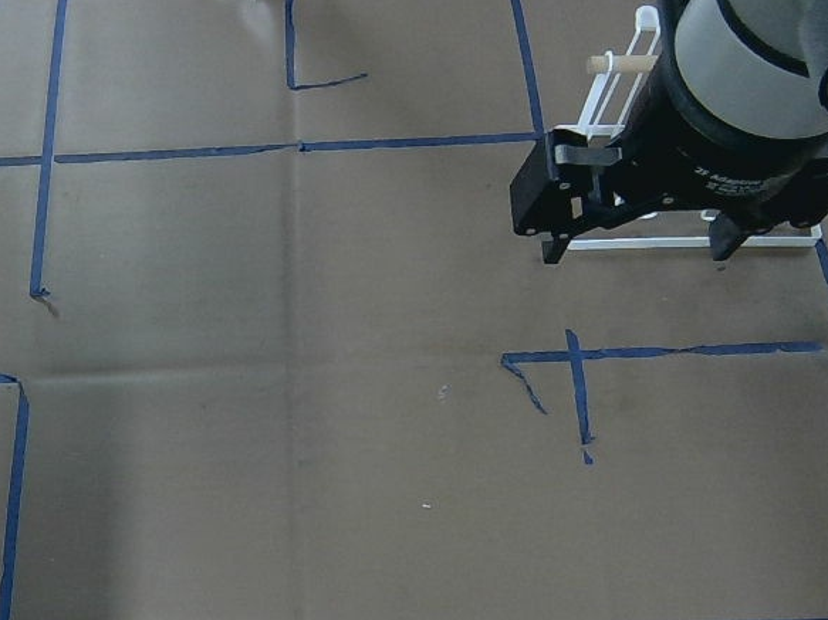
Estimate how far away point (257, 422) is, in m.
0.863
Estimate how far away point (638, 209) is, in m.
0.468
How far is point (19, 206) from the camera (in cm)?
97.5
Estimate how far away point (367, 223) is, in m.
0.944
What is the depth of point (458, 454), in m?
0.841
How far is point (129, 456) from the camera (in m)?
0.862
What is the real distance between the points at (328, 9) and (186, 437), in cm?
49.9
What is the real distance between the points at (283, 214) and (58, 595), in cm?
40.7
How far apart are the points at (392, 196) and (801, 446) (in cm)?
41.9
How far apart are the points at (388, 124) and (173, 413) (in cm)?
36.9
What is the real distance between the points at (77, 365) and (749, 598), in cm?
59.3
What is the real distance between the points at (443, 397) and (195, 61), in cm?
45.4
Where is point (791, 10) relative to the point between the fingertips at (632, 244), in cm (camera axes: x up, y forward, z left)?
4.1, -23.5, 3.5
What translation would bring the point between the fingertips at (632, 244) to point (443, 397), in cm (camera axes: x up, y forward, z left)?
-9.0, 31.7, 5.0
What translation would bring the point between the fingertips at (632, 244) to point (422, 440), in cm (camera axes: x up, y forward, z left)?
-12.6, 30.3, 7.1
